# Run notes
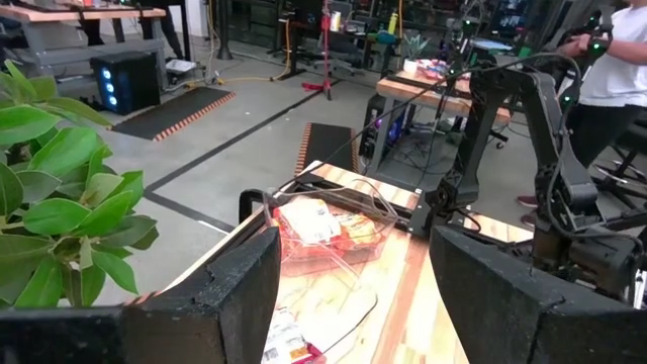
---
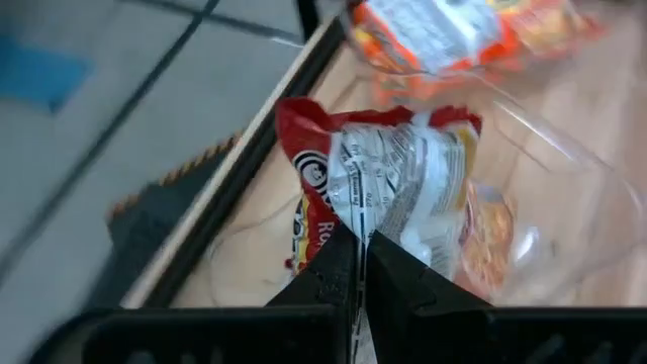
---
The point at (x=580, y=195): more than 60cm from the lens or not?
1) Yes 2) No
2) No
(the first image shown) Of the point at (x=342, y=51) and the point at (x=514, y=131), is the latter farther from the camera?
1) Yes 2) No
2) No
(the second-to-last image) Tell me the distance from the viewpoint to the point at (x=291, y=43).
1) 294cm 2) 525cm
2) 525cm
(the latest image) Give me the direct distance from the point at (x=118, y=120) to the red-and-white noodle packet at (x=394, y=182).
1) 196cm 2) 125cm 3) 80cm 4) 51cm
1) 196cm
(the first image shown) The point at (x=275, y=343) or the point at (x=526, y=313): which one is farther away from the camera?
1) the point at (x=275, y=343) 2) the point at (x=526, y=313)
1) the point at (x=275, y=343)
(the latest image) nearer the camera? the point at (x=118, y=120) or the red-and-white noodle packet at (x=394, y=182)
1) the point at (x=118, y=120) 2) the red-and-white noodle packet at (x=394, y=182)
2) the red-and-white noodle packet at (x=394, y=182)
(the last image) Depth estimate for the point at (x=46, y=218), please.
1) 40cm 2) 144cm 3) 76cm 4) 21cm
2) 144cm
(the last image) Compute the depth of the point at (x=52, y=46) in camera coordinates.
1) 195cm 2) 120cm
1) 195cm
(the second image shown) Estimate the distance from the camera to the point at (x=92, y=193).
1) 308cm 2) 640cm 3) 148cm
3) 148cm
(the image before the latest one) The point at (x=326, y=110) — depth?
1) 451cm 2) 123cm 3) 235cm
1) 451cm
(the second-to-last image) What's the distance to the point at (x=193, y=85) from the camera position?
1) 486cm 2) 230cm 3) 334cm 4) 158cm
1) 486cm
